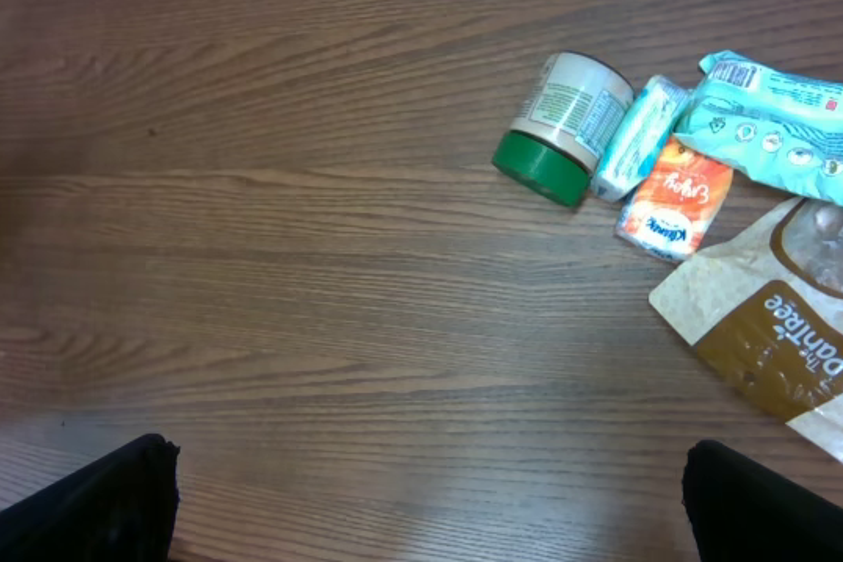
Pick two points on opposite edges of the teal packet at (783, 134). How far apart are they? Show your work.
Physical span: about 7.0 cm
Endpoints: (770, 183), (800, 76)
Span in the image = sqrt((800 - 770)^2 + (183 - 76)^2) = 111 px
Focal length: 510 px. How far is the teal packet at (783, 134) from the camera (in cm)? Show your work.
Depth = focal length * physical span / span in the image = 510 * 7.0 / 111 = 32.2 cm
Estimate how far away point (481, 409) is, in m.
0.39
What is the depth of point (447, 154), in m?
0.41
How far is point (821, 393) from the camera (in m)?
0.28
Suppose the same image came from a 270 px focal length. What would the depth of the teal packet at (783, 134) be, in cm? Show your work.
Depth = focal length * physical span / span in the image = 270 * 7.0 / 111 = 17.0 cm
